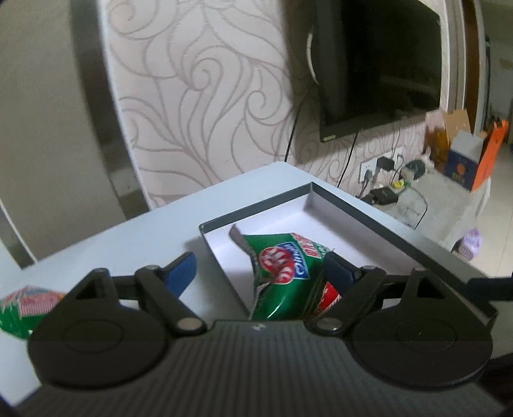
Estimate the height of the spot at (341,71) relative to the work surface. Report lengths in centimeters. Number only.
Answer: 17.8
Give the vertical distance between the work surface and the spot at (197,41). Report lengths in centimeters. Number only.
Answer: 27.8
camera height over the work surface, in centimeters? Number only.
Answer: 21.0
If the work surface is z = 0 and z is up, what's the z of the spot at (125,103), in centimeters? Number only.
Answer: 18.4
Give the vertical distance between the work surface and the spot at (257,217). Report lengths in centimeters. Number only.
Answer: 2.4
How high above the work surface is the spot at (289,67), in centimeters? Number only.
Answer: 19.0
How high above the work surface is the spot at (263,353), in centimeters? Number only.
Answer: 15.2
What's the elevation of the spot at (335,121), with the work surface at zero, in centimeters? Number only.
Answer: 4.2
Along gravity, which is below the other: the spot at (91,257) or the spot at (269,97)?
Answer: spot at (91,257)
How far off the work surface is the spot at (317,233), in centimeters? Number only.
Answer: 0.0
